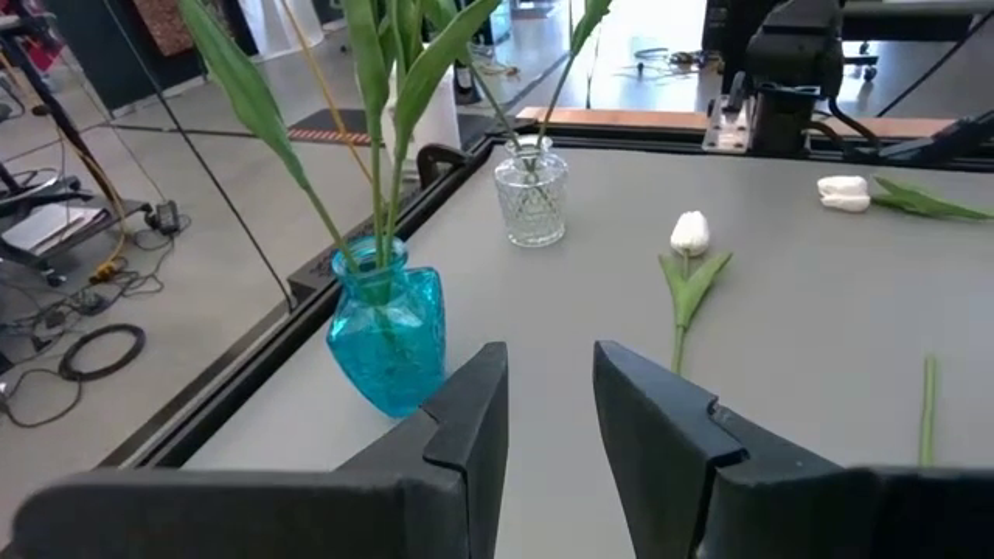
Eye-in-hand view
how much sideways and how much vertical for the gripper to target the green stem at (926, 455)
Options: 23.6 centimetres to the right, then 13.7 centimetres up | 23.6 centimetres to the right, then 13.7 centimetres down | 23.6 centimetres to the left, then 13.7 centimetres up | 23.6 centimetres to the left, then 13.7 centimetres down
23.6 centimetres to the right, then 13.7 centimetres down
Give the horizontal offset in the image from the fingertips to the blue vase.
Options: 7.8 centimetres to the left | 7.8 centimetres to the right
7.8 centimetres to the left
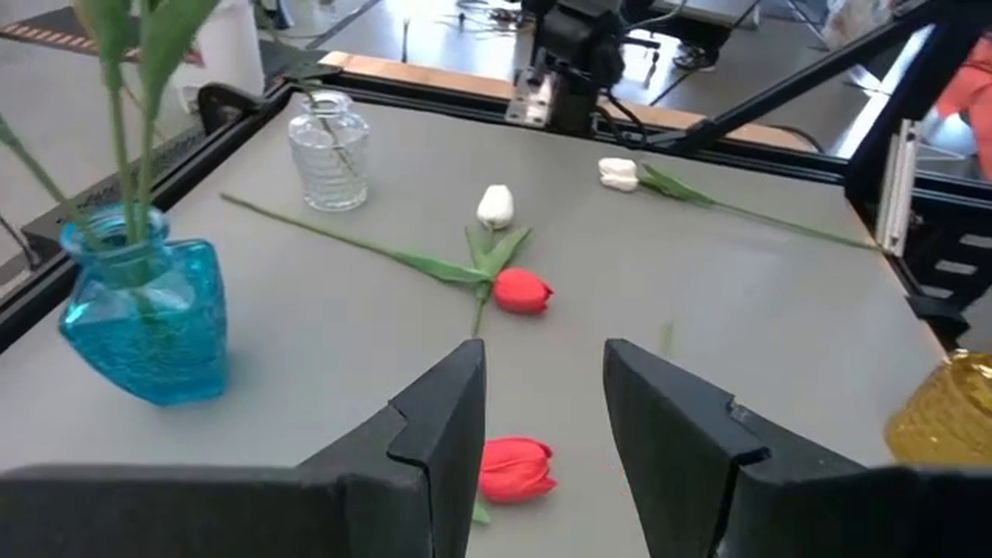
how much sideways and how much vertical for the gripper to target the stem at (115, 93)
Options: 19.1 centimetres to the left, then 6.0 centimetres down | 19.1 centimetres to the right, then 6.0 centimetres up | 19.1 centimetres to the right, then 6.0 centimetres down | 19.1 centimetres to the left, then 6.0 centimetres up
19.1 centimetres to the left, then 6.0 centimetres up
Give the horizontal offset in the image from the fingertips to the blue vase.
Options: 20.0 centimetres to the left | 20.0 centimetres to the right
20.0 centimetres to the left
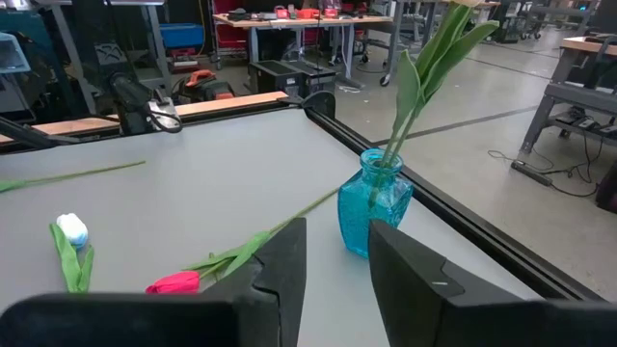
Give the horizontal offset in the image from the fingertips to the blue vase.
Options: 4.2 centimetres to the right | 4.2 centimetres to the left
4.2 centimetres to the right
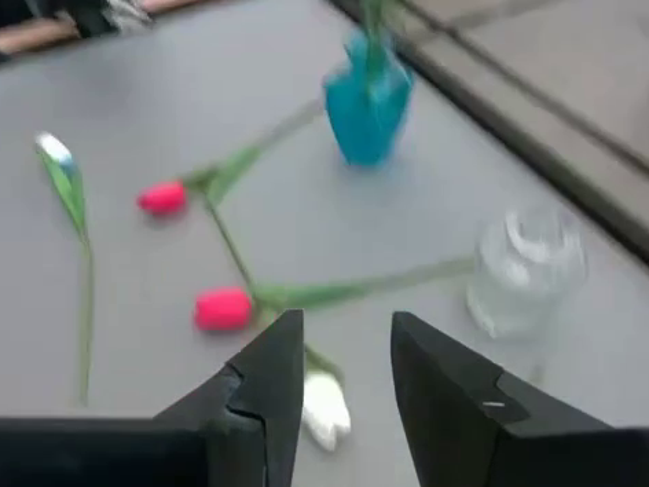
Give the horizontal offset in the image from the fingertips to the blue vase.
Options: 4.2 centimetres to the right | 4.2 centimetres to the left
4.2 centimetres to the right
